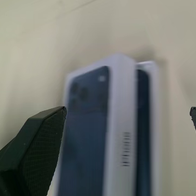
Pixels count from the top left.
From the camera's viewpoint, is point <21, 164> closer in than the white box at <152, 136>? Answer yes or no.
yes
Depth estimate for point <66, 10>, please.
0.289 m
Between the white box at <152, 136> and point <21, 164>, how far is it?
0.121 m
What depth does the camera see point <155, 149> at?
0.150 m
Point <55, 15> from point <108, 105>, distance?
0.220 m
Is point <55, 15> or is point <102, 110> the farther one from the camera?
point <55, 15>
